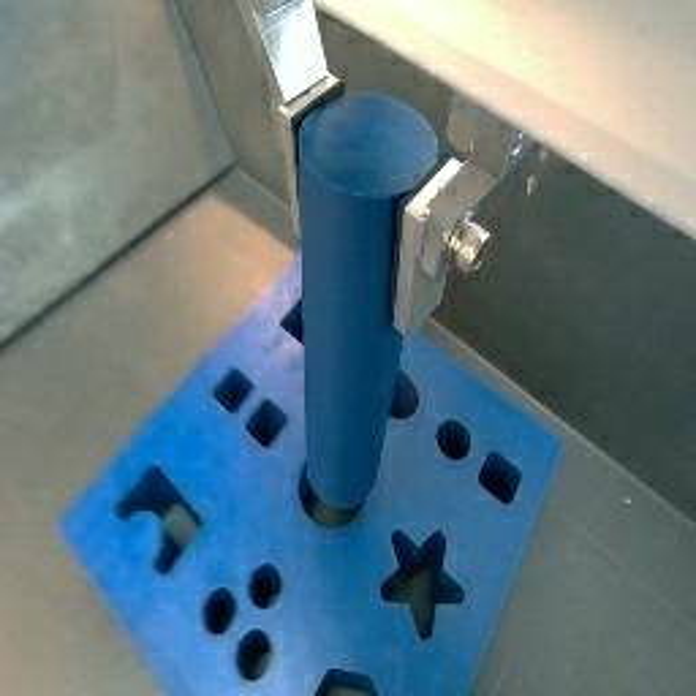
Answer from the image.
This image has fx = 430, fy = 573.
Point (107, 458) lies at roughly 326 mm from the camera.
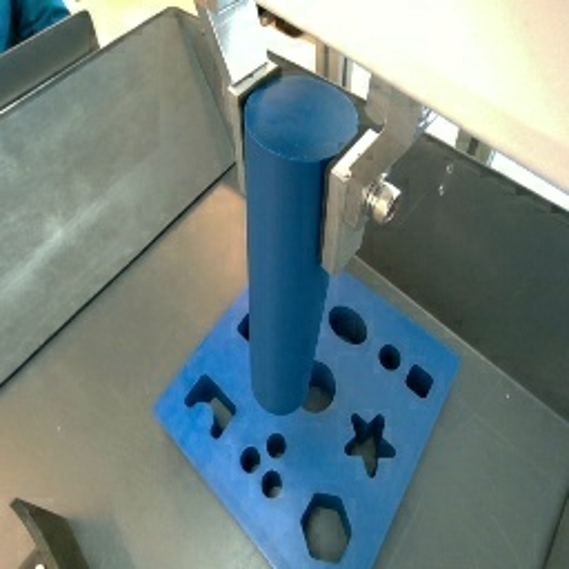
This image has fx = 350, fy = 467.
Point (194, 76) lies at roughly 549 mm from the camera.
